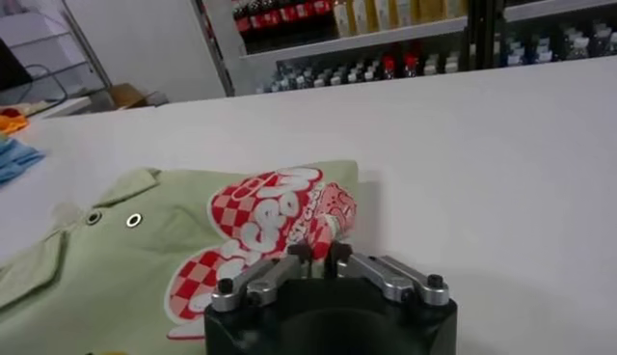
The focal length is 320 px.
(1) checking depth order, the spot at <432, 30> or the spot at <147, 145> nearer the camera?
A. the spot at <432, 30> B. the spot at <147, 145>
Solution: B
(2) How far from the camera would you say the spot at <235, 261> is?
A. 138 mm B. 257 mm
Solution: B
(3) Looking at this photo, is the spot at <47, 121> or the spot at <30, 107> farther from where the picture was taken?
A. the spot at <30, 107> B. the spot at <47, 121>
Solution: A
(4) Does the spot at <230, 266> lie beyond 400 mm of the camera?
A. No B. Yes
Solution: A
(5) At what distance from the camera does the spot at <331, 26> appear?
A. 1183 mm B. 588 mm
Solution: A
